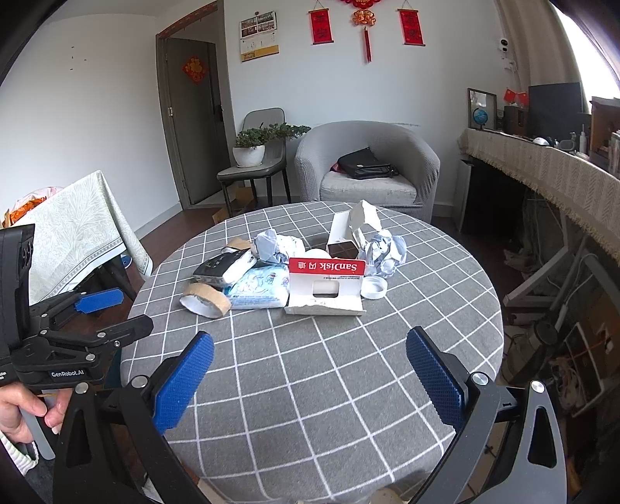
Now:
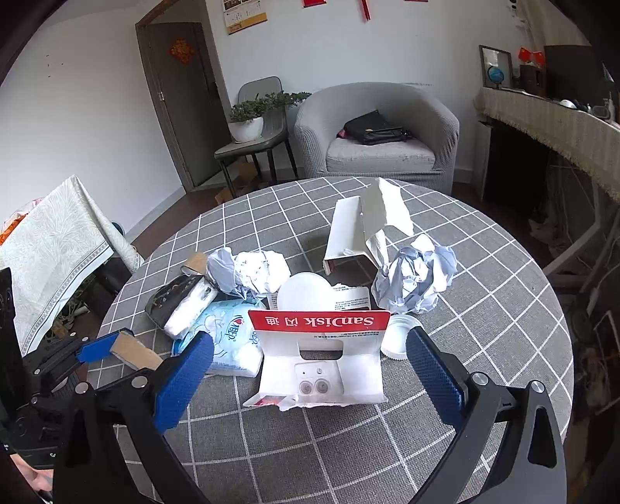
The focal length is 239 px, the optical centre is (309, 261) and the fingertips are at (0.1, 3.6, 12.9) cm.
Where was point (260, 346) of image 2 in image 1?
[288, 288]
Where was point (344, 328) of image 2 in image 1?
[340, 272]
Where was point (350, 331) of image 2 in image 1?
[344, 274]
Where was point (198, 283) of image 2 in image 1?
[246, 252]
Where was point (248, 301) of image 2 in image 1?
[279, 265]
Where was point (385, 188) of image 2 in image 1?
[366, 205]
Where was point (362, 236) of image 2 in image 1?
[350, 232]
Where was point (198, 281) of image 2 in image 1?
[246, 251]
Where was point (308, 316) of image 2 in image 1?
[322, 262]
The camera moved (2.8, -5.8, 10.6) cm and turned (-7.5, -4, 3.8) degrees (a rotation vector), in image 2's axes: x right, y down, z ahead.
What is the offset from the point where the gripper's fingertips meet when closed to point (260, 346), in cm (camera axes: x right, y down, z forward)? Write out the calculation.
In image 1: (288, 288)
Lens distortion: small
Corrected for the turn = (288, 288) rotated by (7.5, 4, -3.8) degrees = (306, 257)
Disparity in y = 257 − 346 = -89 px
Pixels from centre = 257 − 261 = -4 px
Depth = (focal length × move down − pixels from centre × move ahead) / disparity = (239 × (-5.8) − (-4) × 10.6) / (-89) = (-1386.2 − (-42.4)) / (-89) = -1343.8 / (-89) = 15.1 cm
Right of the camera ≈ -3.3 cm
Down from the camera ≈ 5.7 cm
From the fingertips = (right, down, depth) − fingertips = (-3.3, 5.7, 15.1) − (0.1, 3.6, 12.9) = (-3.4, 2.1, 2.2) cm
Would closing now pinch that exact spot? no
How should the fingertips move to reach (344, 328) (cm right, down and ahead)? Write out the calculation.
In image 1: (340, 272)
Lens distortion: small
Corrected for the turn = (340, 272) rotated by (7.5, 4, -3.8) degrees = (357, 238)
Disparity in y = 238 − 328 = -90 px
Pixels from centre = 238 − 261 = -23 px
Depth = (focal length × move down − pixels from centre × move ahead) / disparity = (239 × (-5.8) − (-23) × 10.6) / (-90) = (-1386.2 − (-243.8)) / (-90) = -1142.4 / (-90) = 12.7 cm
Right of the camera ≈ 2.0 cm
Down from the camera ≈ 3.7 cm
From the fingertips = (right, down, depth) − fingertips = (2.0, 3.7, 12.7) − (0.1, 3.6, 12.9) = (1.9, 0.1, -0.2) cm
Would closing now pinch that exact spot? yes
